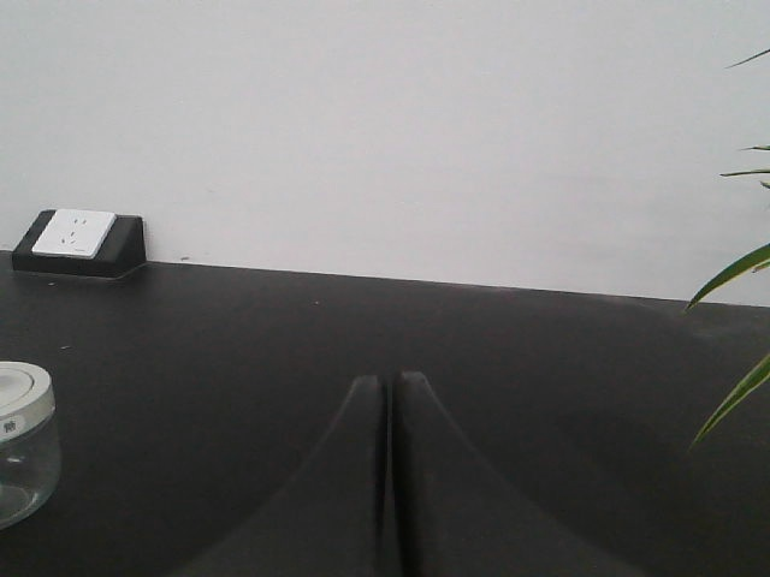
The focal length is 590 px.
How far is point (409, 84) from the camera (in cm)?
80.0
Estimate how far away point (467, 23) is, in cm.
77.1
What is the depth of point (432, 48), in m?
0.78
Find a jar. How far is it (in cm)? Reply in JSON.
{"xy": [30, 456], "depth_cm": 36.2}
